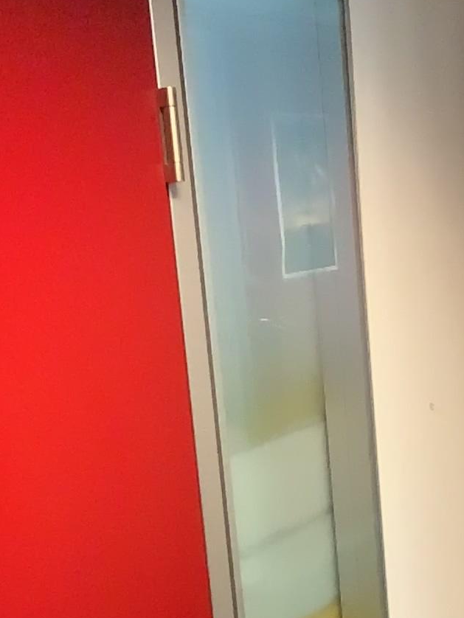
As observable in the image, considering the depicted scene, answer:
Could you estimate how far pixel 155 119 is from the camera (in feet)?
5.23

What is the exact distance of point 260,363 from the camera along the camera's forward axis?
2.04 meters

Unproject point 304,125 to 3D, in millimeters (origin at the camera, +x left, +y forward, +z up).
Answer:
(-128, 2114, 320)

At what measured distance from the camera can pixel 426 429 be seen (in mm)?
2239

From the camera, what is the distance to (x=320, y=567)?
6.90 feet

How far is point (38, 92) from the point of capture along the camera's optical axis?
4.69 feet

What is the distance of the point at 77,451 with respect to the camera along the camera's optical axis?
1.46 meters

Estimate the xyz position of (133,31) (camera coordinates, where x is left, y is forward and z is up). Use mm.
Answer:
(126, 1571, 354)

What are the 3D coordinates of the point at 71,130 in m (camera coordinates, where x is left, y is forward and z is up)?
(0.19, 1.47, 0.21)

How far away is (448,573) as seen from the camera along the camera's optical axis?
232 cm

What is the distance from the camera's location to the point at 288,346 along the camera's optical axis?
2.11 m

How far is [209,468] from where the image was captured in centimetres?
169
